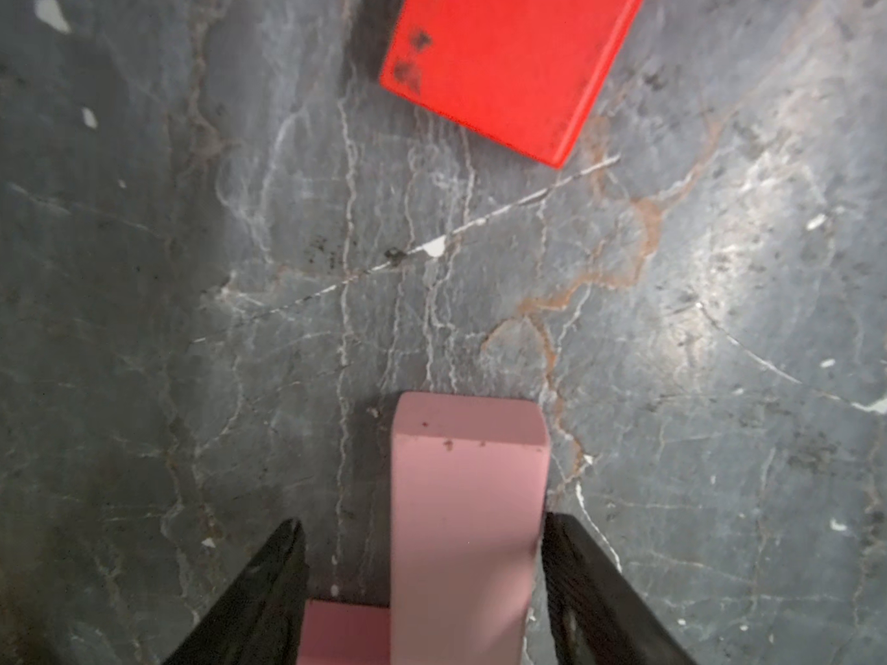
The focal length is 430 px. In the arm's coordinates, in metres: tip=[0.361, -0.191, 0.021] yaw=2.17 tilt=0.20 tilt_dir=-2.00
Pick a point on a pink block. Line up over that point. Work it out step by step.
Pink block: at (469, 470)
Where the gripper would land: (427, 548)
Gap right in the image ≈ 0.009 m
Gap up in the image ≈ 0.024 m
Image right, in the arm's axes = (cos(yaw), sin(yaw)) = (cos(2.17), sin(2.17)) = (-0.564, 0.826)
Image up, in the arm's axes = (-sin(yaw), cos(yaw)) = (-0.826, -0.564)
Move = gap right * image right + gap up * image up = 0.009 * (-0.564, 0.826) + 0.024 * (-0.826, -0.564) = (-0.025, -0.006) m
New position = tip + move = (0.361, -0.191) + (-0.025, -0.006) = (0.336, -0.197) m
Distance to move = sqrt((-0.025)^2 + (-0.006)^2) = 0.026 m
Lined up before the move (within 0.02 m)? 0.026 >= 0.02, so no
